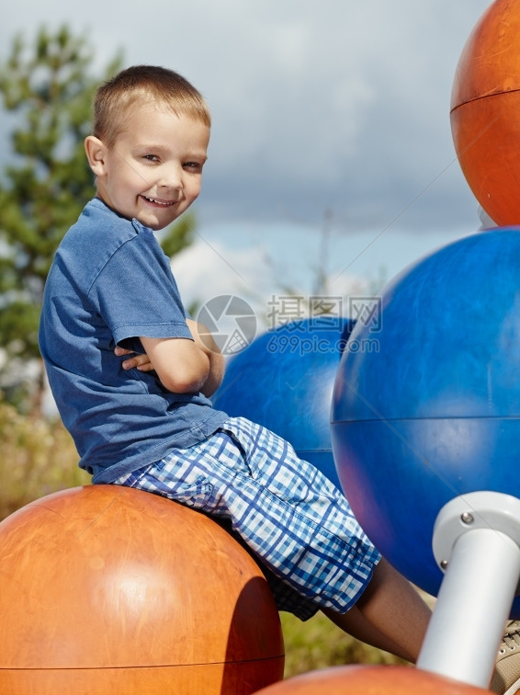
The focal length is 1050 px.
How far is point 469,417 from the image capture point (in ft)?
7.18

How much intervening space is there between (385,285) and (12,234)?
2045 centimetres

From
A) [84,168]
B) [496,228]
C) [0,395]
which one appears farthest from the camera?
[84,168]

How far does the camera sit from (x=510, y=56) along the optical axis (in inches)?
131

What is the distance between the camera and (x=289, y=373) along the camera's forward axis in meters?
3.74

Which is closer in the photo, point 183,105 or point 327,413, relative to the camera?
point 183,105

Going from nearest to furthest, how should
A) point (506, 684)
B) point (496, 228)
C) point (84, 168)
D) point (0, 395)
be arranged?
1. point (496, 228)
2. point (506, 684)
3. point (0, 395)
4. point (84, 168)

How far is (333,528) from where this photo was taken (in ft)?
9.95

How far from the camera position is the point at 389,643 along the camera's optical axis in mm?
3148

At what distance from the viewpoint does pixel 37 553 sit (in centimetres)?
278

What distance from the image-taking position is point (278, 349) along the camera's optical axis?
3.83 m

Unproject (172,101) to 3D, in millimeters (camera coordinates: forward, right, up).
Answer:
(3072, -257, 719)

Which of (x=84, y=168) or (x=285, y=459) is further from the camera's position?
(x=84, y=168)

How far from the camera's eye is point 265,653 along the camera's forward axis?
2.88 meters

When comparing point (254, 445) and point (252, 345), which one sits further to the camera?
point (252, 345)

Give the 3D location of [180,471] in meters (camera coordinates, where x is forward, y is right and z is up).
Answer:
(2.99, -0.22, -0.35)

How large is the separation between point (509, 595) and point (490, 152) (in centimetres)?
182

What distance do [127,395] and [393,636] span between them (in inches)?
41.3

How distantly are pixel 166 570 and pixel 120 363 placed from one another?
0.63m

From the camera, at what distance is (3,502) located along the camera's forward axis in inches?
335

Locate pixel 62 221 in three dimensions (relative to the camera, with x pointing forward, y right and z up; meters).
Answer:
(21.95, -4.12, 2.63)

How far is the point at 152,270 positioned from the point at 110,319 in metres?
0.19

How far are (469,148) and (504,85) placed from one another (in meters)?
0.28
